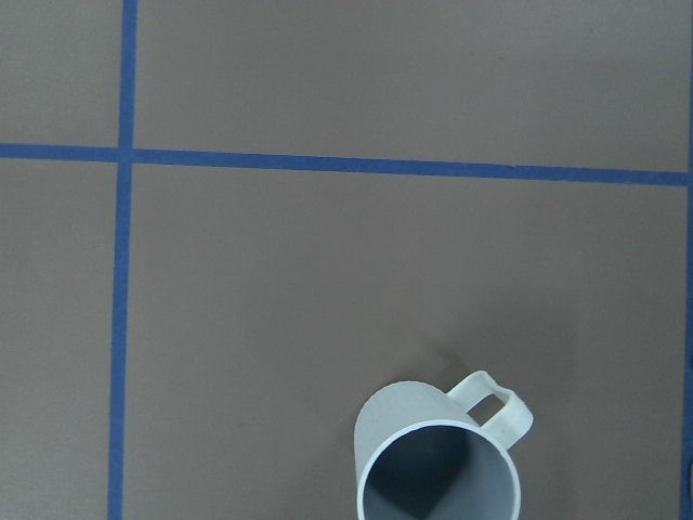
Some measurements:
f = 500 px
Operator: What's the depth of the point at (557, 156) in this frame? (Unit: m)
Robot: I'd say 0.353 m.
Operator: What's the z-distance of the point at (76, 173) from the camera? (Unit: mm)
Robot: It's roughly 337 mm from the lens.
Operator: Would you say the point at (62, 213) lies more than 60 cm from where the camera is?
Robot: No
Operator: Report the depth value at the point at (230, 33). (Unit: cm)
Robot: That's 34.2 cm.
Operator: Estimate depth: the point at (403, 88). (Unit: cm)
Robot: Close to 34.8 cm.
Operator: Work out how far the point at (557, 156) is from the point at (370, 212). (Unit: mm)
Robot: The distance is about 137 mm.
